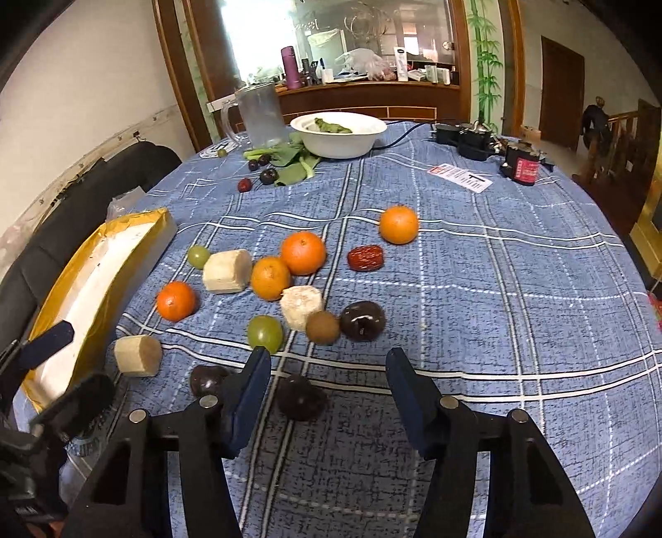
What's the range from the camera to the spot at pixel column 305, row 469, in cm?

11.0

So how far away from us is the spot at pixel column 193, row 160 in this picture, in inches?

20.9

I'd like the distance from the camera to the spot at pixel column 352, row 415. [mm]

128

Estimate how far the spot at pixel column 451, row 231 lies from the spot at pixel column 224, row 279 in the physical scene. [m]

0.206

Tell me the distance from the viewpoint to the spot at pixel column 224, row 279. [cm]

18.6

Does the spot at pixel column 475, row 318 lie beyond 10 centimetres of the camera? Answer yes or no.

yes

